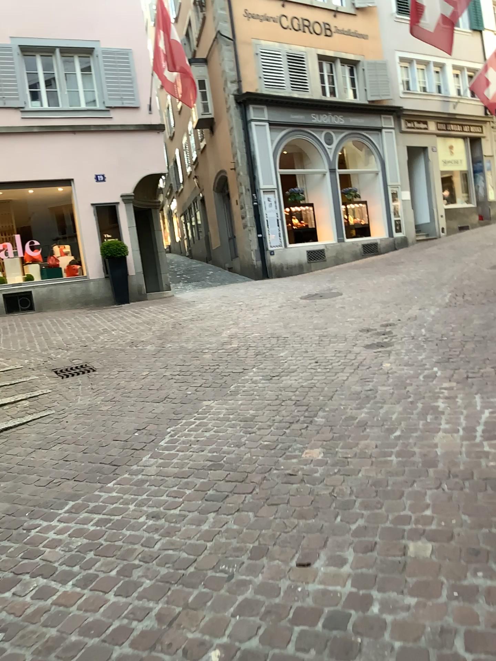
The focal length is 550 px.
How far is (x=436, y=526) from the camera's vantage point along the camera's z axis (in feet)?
7.12

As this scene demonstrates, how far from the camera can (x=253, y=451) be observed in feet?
10.7

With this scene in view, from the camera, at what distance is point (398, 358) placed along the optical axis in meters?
4.87

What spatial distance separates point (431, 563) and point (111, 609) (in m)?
1.17

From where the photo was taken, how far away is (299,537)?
89.4 inches

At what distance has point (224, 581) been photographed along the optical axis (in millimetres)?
2064

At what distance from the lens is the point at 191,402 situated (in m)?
4.46

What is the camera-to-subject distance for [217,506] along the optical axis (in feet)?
8.75

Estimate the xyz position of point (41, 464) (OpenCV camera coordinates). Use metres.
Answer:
(-1.31, 0.90, 3.51)

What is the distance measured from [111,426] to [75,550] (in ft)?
5.56

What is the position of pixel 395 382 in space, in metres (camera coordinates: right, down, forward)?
(1.13, 0.45, 4.20)

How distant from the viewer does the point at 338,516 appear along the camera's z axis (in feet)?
7.81

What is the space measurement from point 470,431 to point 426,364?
1578mm

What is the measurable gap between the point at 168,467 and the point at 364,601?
164 centimetres

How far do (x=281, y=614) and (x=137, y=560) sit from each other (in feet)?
2.47

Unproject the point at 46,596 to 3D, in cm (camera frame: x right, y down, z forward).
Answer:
(-78, 107, 215)

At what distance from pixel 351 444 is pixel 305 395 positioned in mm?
1116

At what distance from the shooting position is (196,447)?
349 cm
